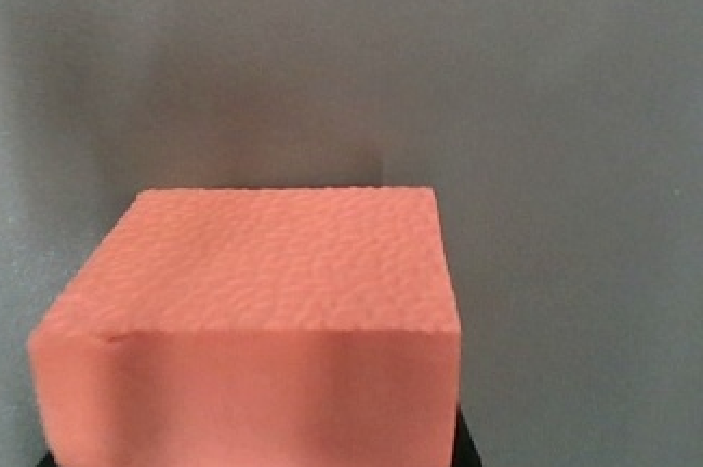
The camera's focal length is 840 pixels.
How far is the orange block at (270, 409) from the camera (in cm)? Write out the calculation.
Actual size ≈ 5.7 cm
Opposite edges: (40, 409), (455, 409)
Size in the image = 455 - 40 = 415 px
Depth = focal length × actual size / size in the image = 840 × 5.7 / 415 = 11.5 cm
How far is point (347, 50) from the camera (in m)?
0.165
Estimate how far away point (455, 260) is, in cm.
18.0
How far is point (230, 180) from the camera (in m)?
0.170
